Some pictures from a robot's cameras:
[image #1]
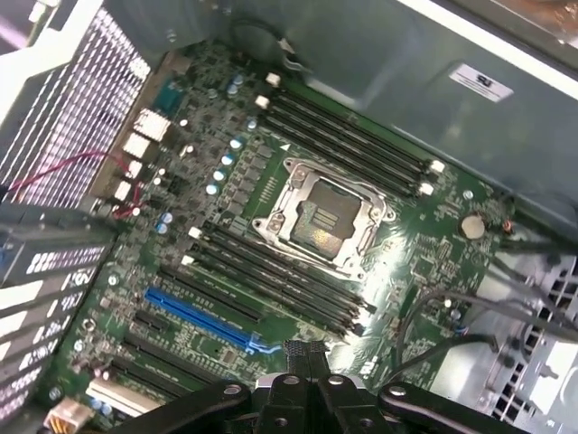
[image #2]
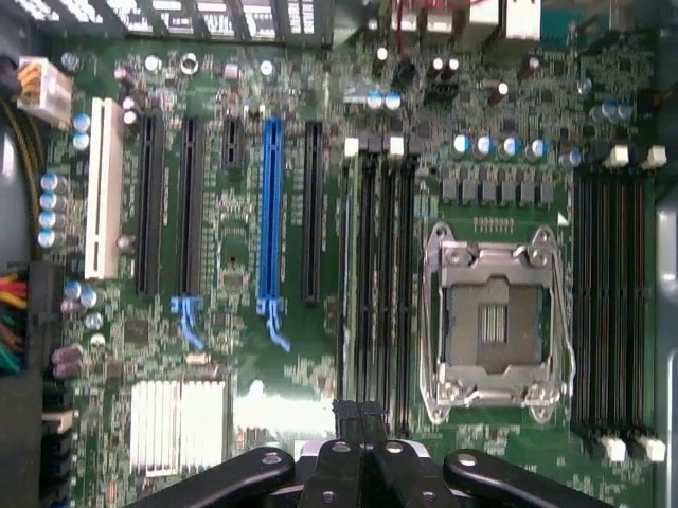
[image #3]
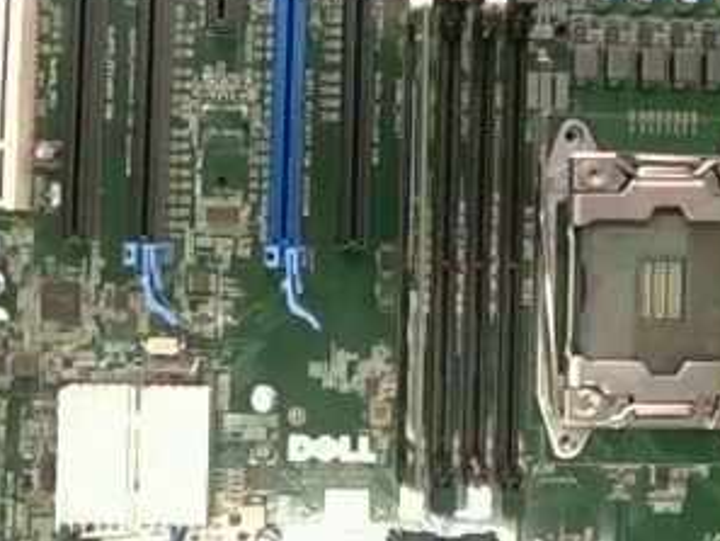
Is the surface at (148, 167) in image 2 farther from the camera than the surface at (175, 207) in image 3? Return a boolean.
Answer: false
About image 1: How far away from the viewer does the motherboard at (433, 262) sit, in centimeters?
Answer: 29.7 cm
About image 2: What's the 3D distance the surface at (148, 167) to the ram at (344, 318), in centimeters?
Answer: 12.4 cm
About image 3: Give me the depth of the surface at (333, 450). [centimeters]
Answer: 29.4 cm
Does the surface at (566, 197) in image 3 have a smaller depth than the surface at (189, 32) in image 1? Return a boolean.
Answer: false
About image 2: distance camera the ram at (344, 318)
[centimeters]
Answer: 21.3 cm
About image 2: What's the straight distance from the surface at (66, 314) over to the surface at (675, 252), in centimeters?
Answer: 31.5 cm
